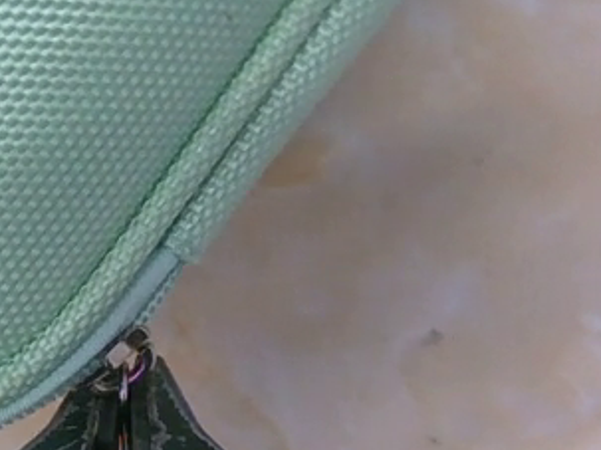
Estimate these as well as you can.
Operator: Depth estimate for the point at column 82, row 14, please.
Robot: 0.117 m
Operator: What's the distance from my viewpoint to the point at column 54, row 439?
Robot: 0.098 m
Operator: dist the point at column 439, row 145 to the point at column 322, row 58?
Robot: 0.084 m
Operator: Tell me the distance between the camera and the point at column 439, row 145.
Robot: 0.211 m
Operator: Depth of the point at column 324, row 314 minus depth of the point at column 322, row 58?
Robot: 0.076 m
Operator: Need to know the nearer one: the point at column 272, row 42 or the point at column 576, row 286.
Robot: the point at column 272, row 42
Operator: What distance separates the point at column 272, row 42 from the point at column 82, row 14?
Robot: 0.029 m
